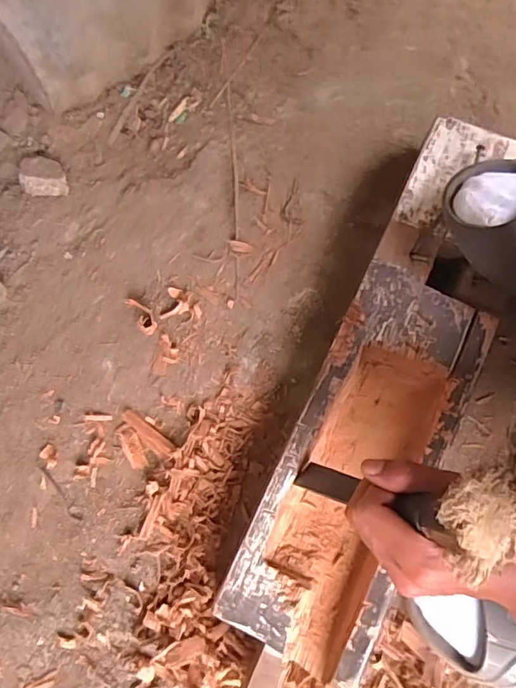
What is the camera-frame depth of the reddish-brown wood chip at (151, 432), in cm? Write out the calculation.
Edge pixels: (122, 412), (172, 455)
Actual size parallel to the image plane ≈ 6.7 cm
Size in the image = √((172 − 122)² + (455 − 412)²) = 66 px
Focal length ≈ 510 px
Distance = focal length × actual size ÷ size in the image = 510 × 6.7 ÷ 66 = 51.8 cm
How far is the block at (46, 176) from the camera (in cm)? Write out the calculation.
Edge pixels: (18, 176), (66, 176)
Actual size parallel to the image plane ≈ 5.6 cm
Size in the image = 66 − 18 = 48 px
Distance = focal length × actual size ÷ size in the image = 510 × 5.6 ÷ 48 = 59.5 cm
